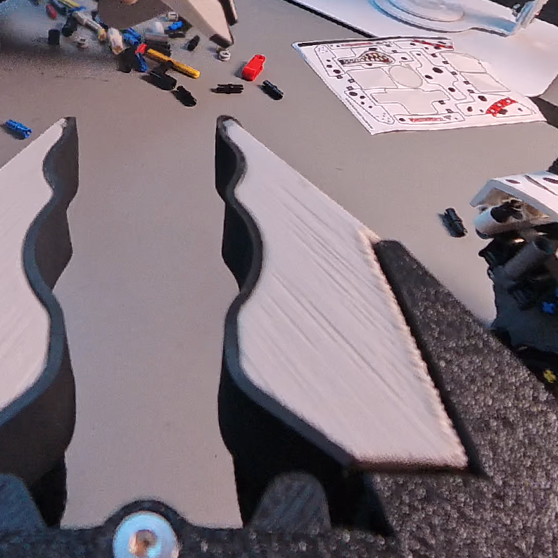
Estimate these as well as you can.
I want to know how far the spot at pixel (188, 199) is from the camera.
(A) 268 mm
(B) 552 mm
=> (A)
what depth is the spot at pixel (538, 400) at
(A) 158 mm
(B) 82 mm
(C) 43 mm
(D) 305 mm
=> (B)
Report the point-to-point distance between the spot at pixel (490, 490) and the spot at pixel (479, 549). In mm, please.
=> 7 mm
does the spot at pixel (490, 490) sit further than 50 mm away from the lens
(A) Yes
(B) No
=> (A)
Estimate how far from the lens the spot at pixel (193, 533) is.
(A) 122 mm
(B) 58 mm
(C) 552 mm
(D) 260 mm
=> (B)
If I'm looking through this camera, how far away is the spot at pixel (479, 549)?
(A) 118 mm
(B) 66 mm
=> (B)
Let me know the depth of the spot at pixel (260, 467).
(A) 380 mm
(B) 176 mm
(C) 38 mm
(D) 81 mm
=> (D)
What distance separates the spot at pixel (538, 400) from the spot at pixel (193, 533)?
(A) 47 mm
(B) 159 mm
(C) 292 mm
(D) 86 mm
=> (A)
